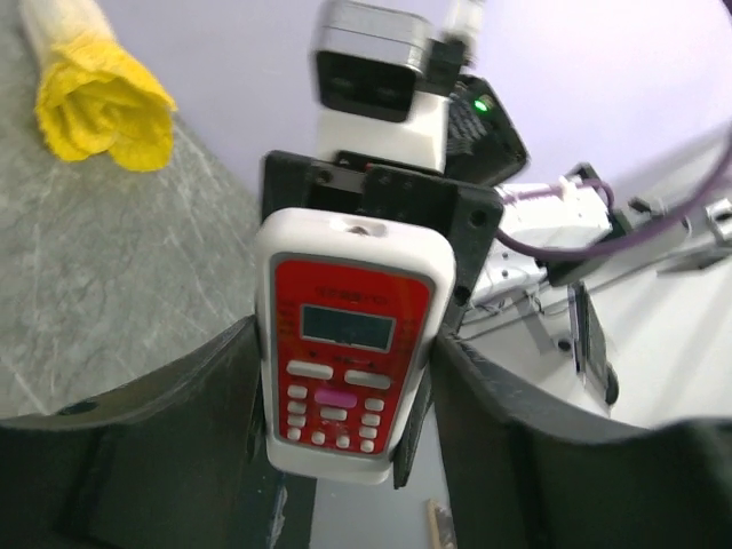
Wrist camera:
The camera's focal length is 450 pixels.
Operator: For this frame, decide whether the end effector is aligned with the green light @ (477, 105) to within 2.7 centimeters. Write 1 for yes and 0 for no.
Robot: 0
Operator: In the approach direction, what's the distance between the fingertips and the green light @ (477, 105), in cm? Use a full sentence.
Robot: The axial distance from the jaws to the green light @ (477, 105) is 15.2 centimeters.
